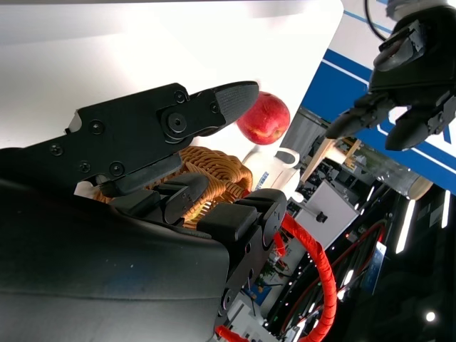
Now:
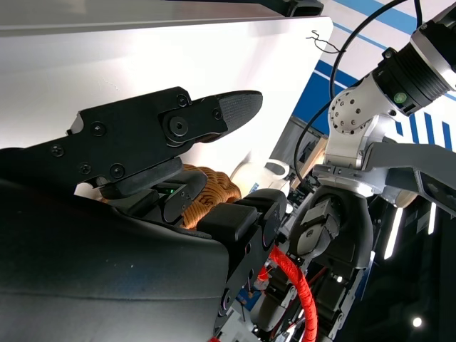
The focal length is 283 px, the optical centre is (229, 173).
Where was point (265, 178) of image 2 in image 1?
[275, 167]
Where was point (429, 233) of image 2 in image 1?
[442, 226]
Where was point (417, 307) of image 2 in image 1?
[430, 301]
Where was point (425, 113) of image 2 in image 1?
hidden
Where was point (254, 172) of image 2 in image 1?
[264, 161]
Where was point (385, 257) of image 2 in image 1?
[397, 251]
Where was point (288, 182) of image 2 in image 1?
[298, 171]
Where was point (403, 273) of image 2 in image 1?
[415, 267]
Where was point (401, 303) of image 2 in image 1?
[413, 297]
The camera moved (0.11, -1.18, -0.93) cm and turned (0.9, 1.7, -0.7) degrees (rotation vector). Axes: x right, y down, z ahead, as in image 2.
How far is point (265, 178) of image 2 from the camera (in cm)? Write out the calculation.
Match in image 1: (275, 167)
Lens distortion: small
With the camera's turn undone = (275, 167) rotated by (-0.9, -1.7, 0.7) degrees = (266, 172)
Shift in y = 172 - 178 = -6 px, too small to triangulate
Estimated depth ≈ 54.8 cm
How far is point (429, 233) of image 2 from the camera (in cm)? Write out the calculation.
Match in image 1: (442, 226)
Lens distortion: small
With the camera's turn undone = (442, 226) rotated by (-0.9, -1.7, 0.7) degrees = (429, 232)
Shift in y = 232 - 233 = -1 px, too small to triangulate
Estimated depth ≈ 401.8 cm
